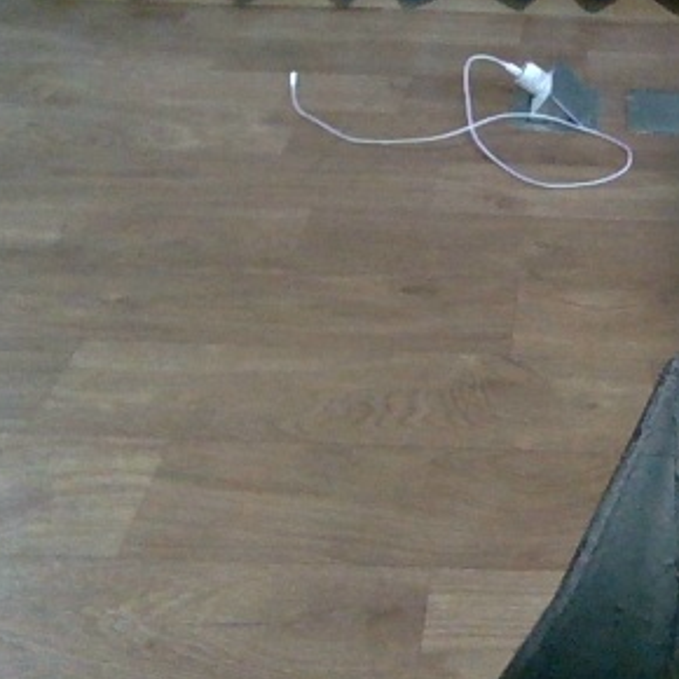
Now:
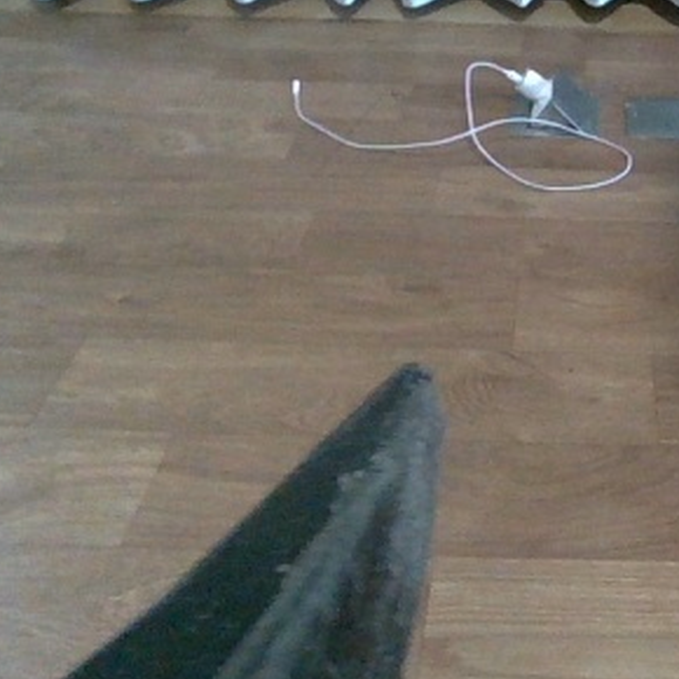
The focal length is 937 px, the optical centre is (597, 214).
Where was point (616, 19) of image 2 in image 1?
[617, 8]
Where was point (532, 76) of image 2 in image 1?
[532, 68]
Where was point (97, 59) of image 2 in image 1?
[91, 50]
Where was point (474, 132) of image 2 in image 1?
[472, 127]
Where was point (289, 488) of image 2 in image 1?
on the gripper
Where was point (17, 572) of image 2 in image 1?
[13, 583]
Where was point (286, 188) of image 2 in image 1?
[283, 185]
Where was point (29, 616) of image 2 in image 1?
[24, 629]
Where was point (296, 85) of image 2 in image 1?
[292, 76]
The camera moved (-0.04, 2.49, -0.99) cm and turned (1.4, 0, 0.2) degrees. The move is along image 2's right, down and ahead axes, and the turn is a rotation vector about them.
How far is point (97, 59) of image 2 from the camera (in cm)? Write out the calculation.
In image 1: (91, 50)
Lens distortion: small
Corrected for the turn = (91, 50) rotated by (-1.4, 0, -0.2) degrees = (92, 75)
Disparity in y = 75 − 59 = 16 px
Pixels from centre = 75 − 214 = -139 px
Depth = (focal length × move down − pixels from centre × move ahead) / disparity = (937 × 2.49 − (-139) × (-0.99)) / 16 = (2333.13 − 137.61) / 16 = 2195.52 / 16 = 137.2 cm
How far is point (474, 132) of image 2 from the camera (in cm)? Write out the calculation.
In image 1: (472, 127)
Lens distortion: small
Corrected for the turn = (472, 127) rotated by (-1.4, 0, -0.2) degrees = (472, 150)
Disparity in y = 150 − 132 = 18 px
Pixels from centre = 150 − 214 = -64 px
Depth = (focal length × move down − pixels from centre × move ahead) / disparity = (937 × 2.49 − (-64) × (-0.99)) / 18 = (2333.13 − 63.36) / 18 = 2269.77 / 18 = 126.1 cm
